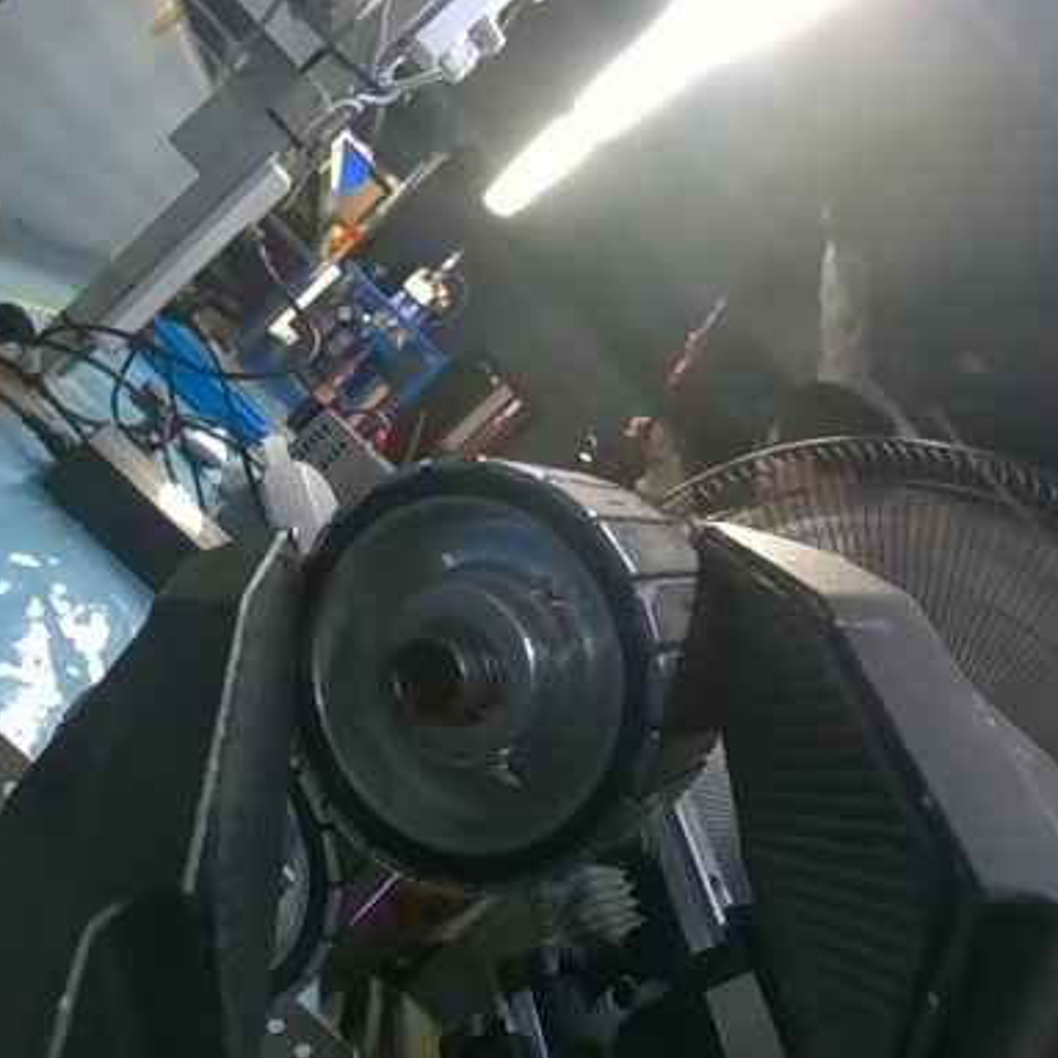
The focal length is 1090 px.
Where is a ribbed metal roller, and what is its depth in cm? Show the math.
Position in the image: (501, 606)
Endpoints: (504, 465), (504, 885)
Apparent size = 885 - 465 = 420 px
Physical size ≈ 3.5 cm
Depth = focal length × physical size / apparent size = 1090 × 3.5 / 420 = 9.1 cm
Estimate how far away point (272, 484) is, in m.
1.066
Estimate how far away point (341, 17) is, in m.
0.871
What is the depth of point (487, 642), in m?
0.088
